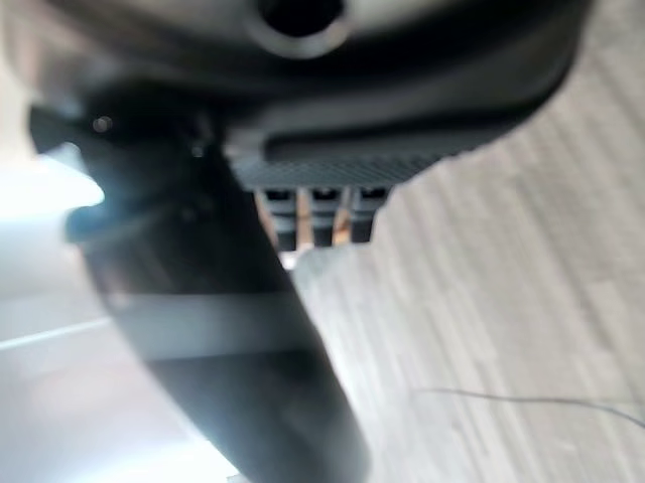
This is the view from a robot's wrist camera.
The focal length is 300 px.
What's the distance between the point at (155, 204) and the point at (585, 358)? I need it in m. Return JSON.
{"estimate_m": 0.967}

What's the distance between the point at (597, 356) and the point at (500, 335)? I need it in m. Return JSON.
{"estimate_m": 0.236}

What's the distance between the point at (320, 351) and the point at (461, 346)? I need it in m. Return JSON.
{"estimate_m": 1.149}

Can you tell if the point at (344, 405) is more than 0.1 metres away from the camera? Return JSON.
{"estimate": false}

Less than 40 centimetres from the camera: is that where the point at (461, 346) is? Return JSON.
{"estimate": false}

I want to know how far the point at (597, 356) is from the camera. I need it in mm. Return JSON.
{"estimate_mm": 695}

